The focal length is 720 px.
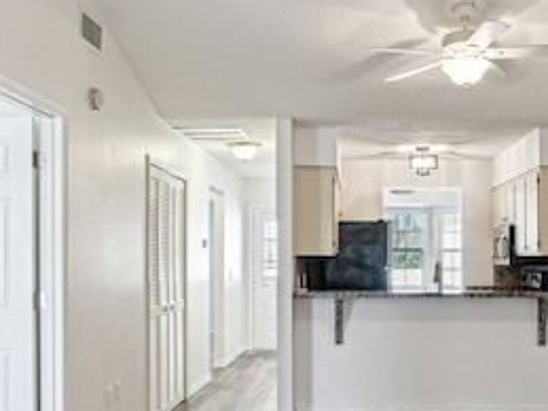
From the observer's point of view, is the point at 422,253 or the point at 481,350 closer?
the point at 481,350

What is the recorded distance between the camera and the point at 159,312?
18.7ft

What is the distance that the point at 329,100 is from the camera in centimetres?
544

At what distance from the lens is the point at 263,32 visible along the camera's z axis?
4.61 metres

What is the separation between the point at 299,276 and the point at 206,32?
8.02ft

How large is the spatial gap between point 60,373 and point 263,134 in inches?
138

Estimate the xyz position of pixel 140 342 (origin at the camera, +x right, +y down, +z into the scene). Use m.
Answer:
(-0.92, 0.97, 5.14)

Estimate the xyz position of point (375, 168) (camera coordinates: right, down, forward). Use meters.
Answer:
(1.26, -0.44, 8.80)

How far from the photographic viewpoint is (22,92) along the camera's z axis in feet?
11.6

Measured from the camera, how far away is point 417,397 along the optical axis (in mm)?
5886

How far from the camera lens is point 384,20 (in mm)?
4391

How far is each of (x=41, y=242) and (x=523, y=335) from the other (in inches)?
154

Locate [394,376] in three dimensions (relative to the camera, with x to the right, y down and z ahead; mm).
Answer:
(1017, 1429, 5909)

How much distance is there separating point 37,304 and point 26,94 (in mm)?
1098

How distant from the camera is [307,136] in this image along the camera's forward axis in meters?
5.99

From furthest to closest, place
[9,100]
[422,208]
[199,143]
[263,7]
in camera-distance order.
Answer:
[422,208] > [199,143] > [263,7] > [9,100]

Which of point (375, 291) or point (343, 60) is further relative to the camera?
point (375, 291)

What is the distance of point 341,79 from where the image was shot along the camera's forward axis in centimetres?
512

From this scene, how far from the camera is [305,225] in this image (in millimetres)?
5945

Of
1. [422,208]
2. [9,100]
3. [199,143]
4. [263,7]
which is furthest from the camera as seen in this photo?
[422,208]

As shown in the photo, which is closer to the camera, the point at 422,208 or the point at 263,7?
the point at 263,7

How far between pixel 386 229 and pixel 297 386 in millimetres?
1738

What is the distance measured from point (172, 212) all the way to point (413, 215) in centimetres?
373
